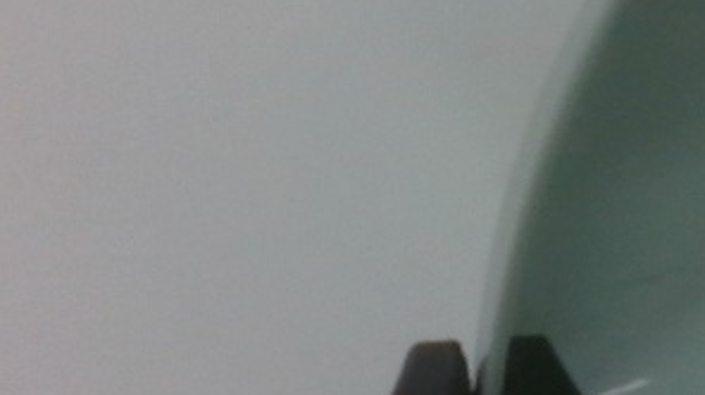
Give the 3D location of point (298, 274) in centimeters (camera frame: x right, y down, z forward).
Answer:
(-1.2, 1.8, 25.6)

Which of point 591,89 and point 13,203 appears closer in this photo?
point 591,89

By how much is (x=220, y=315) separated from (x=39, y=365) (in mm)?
42

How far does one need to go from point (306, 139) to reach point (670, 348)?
12.0 cm

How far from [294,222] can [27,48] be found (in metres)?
0.074

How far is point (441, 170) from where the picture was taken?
253 mm

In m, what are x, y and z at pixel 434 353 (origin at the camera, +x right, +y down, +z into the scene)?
(0.009, 0.016, 0.114)

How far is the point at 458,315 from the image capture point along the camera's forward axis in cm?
25.3

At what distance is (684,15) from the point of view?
0.151 metres

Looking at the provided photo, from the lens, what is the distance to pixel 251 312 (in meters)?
0.257

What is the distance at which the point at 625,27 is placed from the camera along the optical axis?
0.496 feet

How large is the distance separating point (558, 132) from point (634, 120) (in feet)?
0.037

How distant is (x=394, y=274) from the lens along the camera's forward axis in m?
0.254

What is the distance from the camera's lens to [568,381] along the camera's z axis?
0.339ft

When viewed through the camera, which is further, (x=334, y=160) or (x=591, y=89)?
(x=334, y=160)

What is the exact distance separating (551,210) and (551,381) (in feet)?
0.181

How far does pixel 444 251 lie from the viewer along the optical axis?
25.3cm

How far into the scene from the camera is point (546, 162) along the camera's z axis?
15.5 cm

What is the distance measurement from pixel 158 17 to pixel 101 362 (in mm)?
81

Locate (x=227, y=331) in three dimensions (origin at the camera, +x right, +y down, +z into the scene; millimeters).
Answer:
(-29, 31, 257)

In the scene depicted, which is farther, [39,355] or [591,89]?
[39,355]
